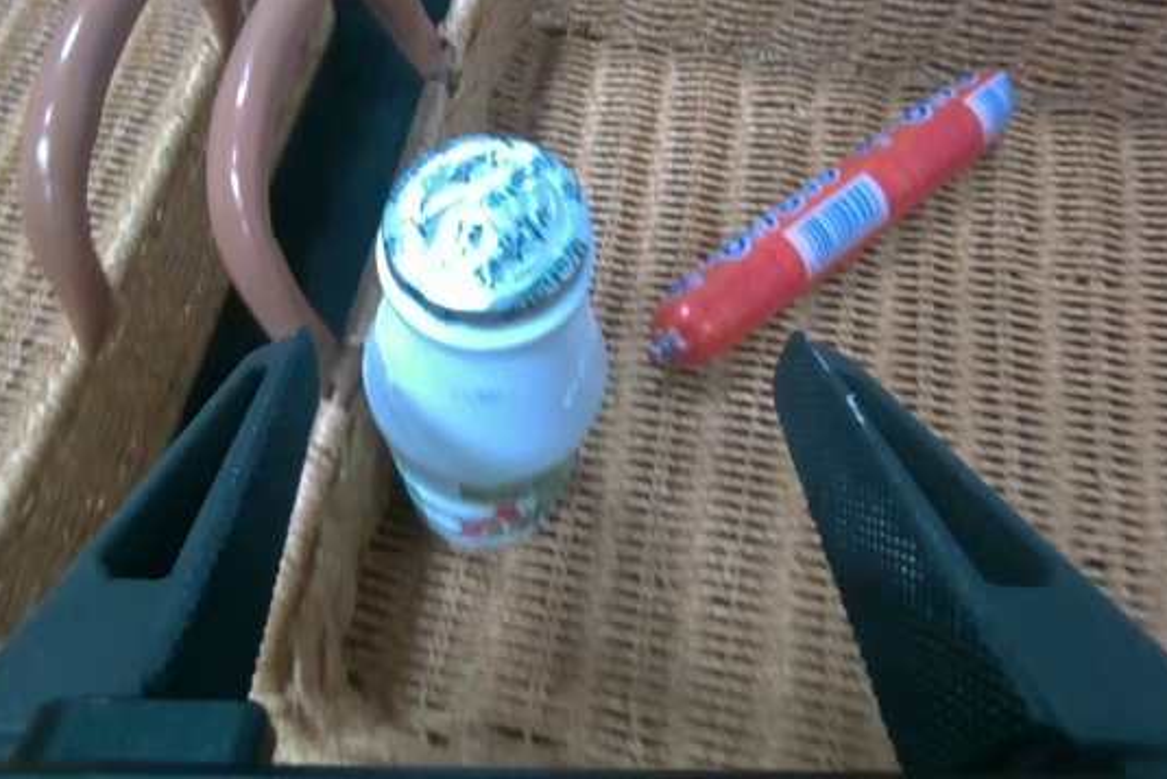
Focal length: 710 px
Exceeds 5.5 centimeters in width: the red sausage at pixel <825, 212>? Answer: No
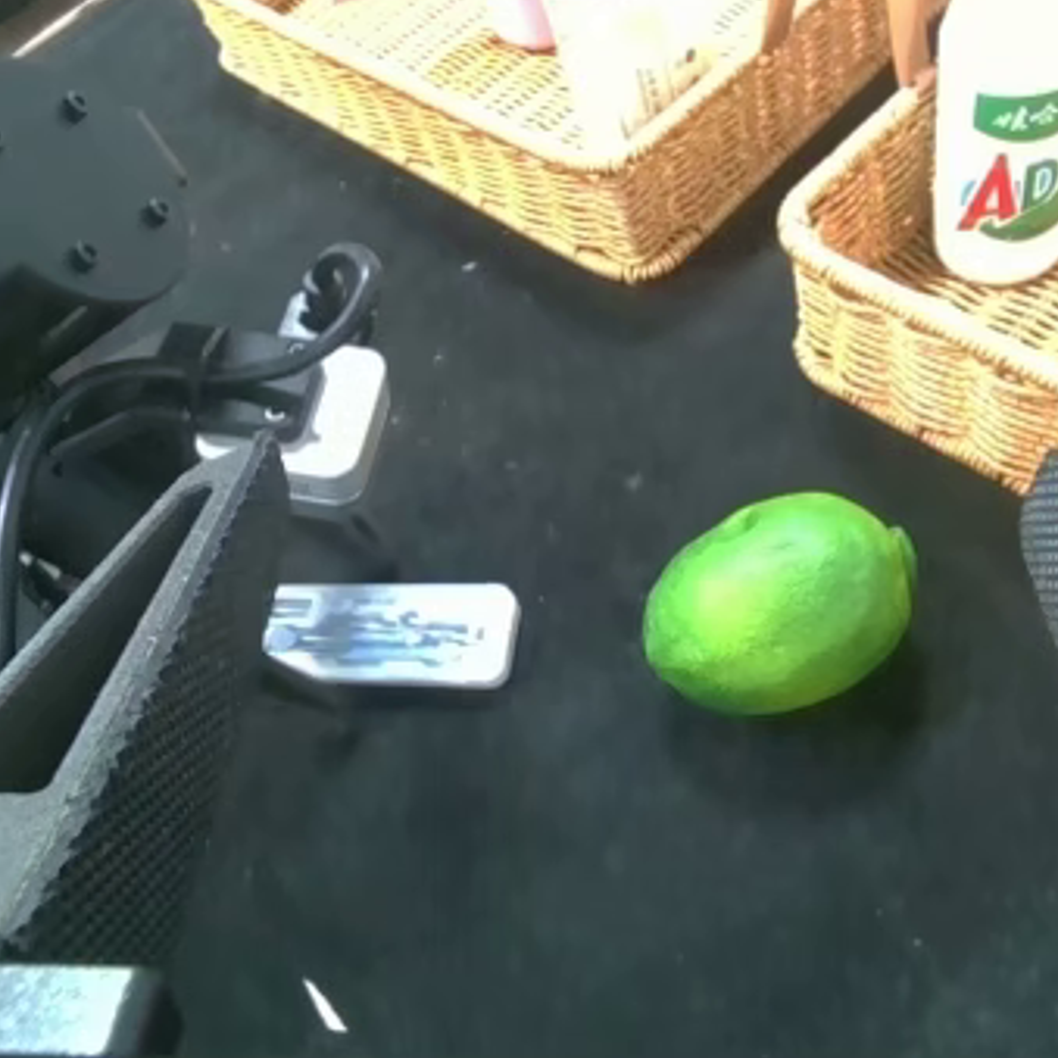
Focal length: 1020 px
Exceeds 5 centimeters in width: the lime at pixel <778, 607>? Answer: Yes
